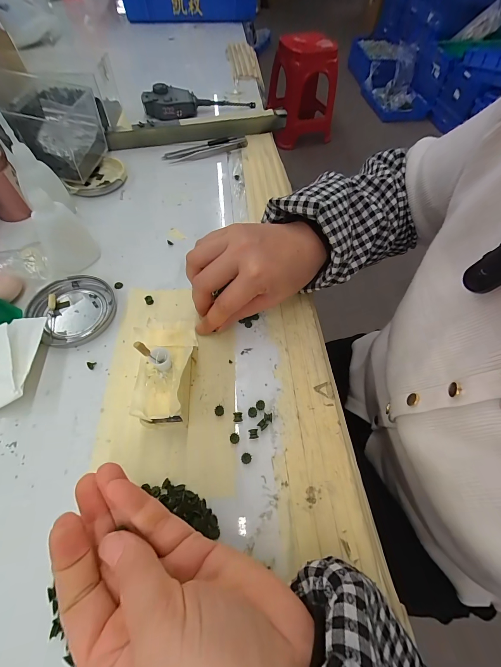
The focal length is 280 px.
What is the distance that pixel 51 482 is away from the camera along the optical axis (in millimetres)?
205

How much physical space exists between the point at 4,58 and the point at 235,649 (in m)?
0.761

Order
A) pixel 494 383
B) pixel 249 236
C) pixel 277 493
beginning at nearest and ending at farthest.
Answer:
pixel 494 383
pixel 277 493
pixel 249 236

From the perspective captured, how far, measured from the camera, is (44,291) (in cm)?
27.8

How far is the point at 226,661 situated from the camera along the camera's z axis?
0.099 meters

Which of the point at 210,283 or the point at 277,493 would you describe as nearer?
the point at 277,493

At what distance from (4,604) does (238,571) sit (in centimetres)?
15.7

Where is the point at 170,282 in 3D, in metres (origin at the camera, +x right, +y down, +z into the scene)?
(-0.085, -0.054, 0.300)

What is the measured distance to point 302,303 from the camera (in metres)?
0.292

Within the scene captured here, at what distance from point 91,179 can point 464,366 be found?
47.0cm

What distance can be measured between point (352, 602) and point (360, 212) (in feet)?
0.935

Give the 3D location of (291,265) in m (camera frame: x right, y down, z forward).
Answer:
(0.034, -0.057, 0.235)

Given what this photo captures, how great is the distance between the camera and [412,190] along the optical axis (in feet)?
1.012

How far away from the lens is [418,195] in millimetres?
299

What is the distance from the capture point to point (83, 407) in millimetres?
233

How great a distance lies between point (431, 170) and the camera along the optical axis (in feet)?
0.916

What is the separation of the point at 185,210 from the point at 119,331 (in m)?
0.187

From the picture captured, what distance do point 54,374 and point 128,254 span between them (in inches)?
5.83

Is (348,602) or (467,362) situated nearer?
(348,602)

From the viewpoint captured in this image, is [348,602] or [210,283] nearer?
[348,602]

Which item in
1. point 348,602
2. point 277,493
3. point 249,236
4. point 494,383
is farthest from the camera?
point 249,236

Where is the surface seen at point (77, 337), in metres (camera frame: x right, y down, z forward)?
(-0.161, 0.003, 0.263)

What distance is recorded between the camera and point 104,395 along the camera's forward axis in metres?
0.238
